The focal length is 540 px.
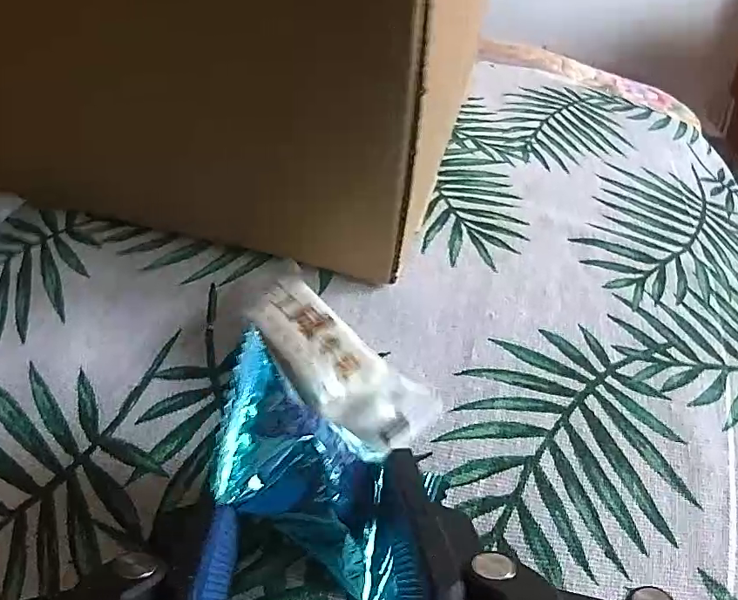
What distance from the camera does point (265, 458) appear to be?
0.103 m

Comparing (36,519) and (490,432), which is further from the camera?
(490,432)

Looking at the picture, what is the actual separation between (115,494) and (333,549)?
0.057 m

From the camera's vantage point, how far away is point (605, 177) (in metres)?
0.242

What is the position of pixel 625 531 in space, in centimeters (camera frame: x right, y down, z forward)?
(6.8, 5.8, 11.8)

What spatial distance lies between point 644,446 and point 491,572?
0.286ft

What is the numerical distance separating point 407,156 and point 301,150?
29 mm

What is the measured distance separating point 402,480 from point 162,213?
12.7cm

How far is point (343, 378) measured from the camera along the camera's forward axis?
12.8 centimetres

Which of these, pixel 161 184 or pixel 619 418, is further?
pixel 161 184

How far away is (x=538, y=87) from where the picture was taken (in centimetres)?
31.1

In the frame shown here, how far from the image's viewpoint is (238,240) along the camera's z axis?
6.94 inches

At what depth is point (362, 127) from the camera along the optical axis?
133 millimetres

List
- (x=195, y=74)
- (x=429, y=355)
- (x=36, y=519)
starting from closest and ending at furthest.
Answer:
1. (x=36, y=519)
2. (x=195, y=74)
3. (x=429, y=355)

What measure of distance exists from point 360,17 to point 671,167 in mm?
227

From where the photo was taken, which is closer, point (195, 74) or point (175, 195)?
point (195, 74)

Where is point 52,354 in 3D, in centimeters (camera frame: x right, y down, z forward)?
(-9.6, 1.6, 14.3)

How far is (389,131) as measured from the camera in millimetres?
132

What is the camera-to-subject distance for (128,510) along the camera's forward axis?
0.112 m

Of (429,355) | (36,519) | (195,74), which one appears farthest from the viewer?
(429,355)

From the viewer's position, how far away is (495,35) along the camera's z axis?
177.6 centimetres

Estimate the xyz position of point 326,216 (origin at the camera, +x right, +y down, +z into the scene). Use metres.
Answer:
(-0.012, -0.025, 0.158)

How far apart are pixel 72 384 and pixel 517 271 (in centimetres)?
15.0
